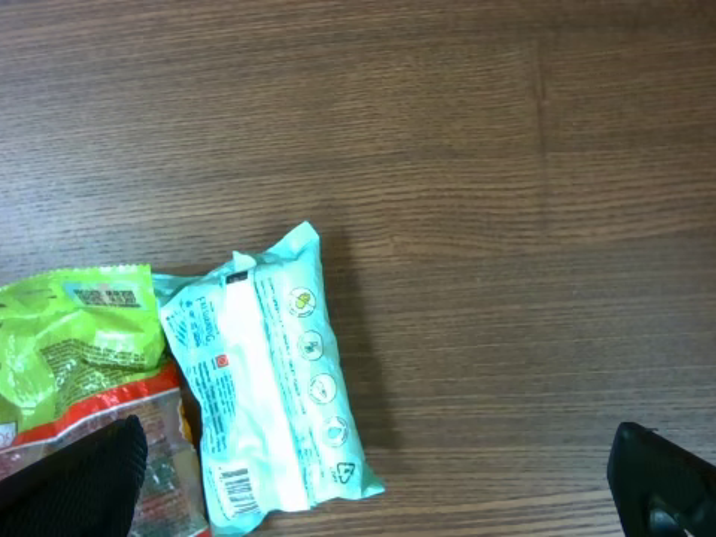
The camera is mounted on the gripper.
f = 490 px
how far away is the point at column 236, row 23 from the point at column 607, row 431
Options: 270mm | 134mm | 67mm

270mm

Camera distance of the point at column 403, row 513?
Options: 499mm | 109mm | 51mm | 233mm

233mm

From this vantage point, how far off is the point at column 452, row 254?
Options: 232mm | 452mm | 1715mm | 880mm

232mm

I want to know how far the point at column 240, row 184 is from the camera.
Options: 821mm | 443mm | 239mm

239mm

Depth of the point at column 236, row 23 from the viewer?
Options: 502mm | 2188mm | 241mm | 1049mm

241mm

